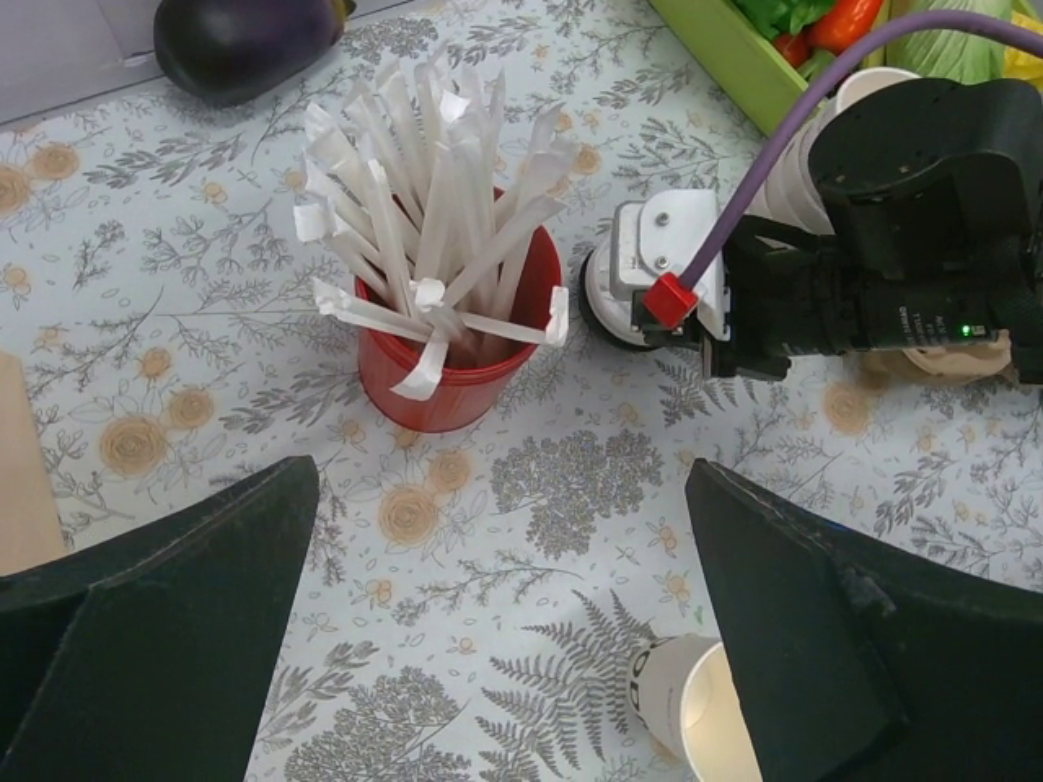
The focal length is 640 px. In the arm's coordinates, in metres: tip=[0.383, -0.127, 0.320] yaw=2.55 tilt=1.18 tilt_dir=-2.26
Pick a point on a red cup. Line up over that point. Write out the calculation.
Red cup: at (468, 391)
Where the gripper would land: (410, 550)
Offset right in the picture: about 0.019 m
Offset up in the picture: about 0.076 m
Picture right, in the arm's axes = (cos(yaw), sin(yaw)) = (cos(2.55), sin(2.55)) = (-0.830, 0.558)
Picture up, in the arm's axes = (-sin(yaw), cos(yaw)) = (-0.558, -0.830)
Move = offset right * picture right + offset up * picture up = 0.019 * (-0.830, 0.558) + 0.076 * (-0.558, -0.830) = (-0.058, -0.052) m
Target = tip + move = (0.383, -0.127) + (-0.058, -0.052) = (0.325, -0.179) m
Distance to move = sqrt((-0.058)^2 + (-0.052)^2) = 0.078 m
Already lined up (within 0.02 m)? 0.078 >= 0.02, so no
